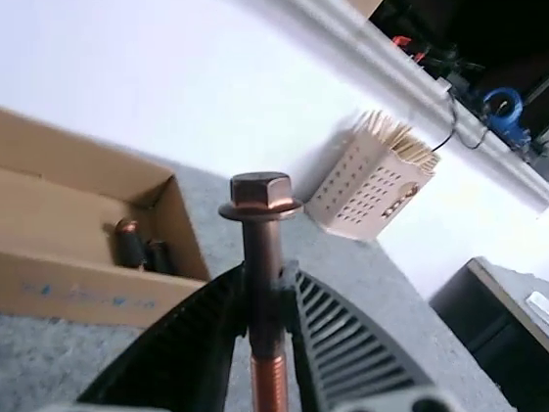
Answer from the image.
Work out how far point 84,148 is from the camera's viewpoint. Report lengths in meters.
0.393 m

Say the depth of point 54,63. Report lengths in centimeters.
42.6 cm

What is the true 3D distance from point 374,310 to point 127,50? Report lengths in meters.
0.454 m

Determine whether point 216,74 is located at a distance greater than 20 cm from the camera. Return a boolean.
true

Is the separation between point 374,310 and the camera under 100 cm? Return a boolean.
true

